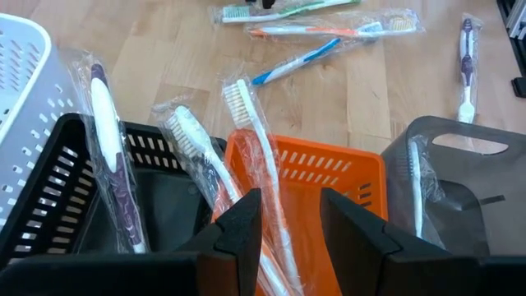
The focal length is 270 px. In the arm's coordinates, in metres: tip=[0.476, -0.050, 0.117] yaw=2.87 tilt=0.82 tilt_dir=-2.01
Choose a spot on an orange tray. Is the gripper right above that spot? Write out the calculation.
Orange tray: at (353, 164)
Going straight down, the gripper lands at: (253, 237)
Offset right in the picture ≈ 0.068 m
Offset up in the picture ≈ 0.047 m
Picture right, in the arm's axes = (cos(yaw), sin(yaw)) = (cos(2.87), sin(2.87)) = (-0.963, 0.268)
Picture up, in the arm's axes = (-sin(yaw), cos(yaw)) = (-0.268, -0.963)
Move = offset right × picture right + offset up × picture up = 0.068 × (-0.963, 0.268) + 0.047 × (-0.268, -0.963) = (-0.078, -0.027) m
New position = tip + move = (0.476, -0.050) + (-0.078, -0.027) = (0.398, -0.077) m
Length of the move = √((-0.078)² + (-0.027)²) = 0.083 m
Lined up (within 0.02 m)? 0.083 ≥ 0.02, so no
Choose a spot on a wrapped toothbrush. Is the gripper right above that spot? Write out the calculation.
Wrapped toothbrush: at (246, 123)
Going straight down, the gripper lands at: (253, 237)
Offset right in the picture ≈ -0.016 m
Offset up in the picture ≈ 0.061 m
Picture right, in the arm's axes = (cos(yaw), sin(yaw)) = (cos(2.87), sin(2.87)) = (-0.963, 0.268)
Picture up, in the arm's axes = (-sin(yaw), cos(yaw)) = (-0.268, -0.963)
Move = offset right × picture right + offset up × picture up = -0.016 × (-0.963, 0.268) + 0.061 × (-0.268, -0.963) = (-0.001, -0.063) m
New position = tip + move = (0.476, -0.050) + (-0.001, -0.063) = (0.475, -0.113) m
Length of the move = √((-0.001)² + (-0.063)²) = 0.063 m
Lined up (within 0.02 m)? 0.063 ≥ 0.02, so no
